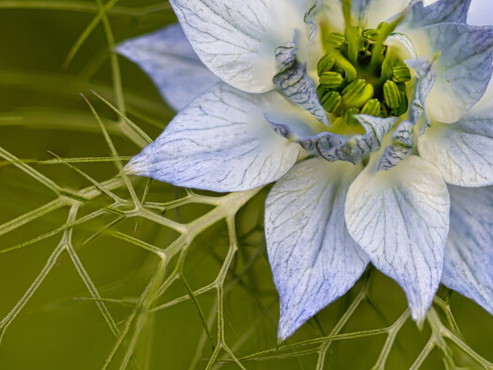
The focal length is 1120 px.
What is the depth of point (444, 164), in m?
0.096
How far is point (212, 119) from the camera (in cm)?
9.5
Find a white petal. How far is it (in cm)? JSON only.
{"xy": [310, 242], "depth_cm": 9.5}
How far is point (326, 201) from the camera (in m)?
0.097
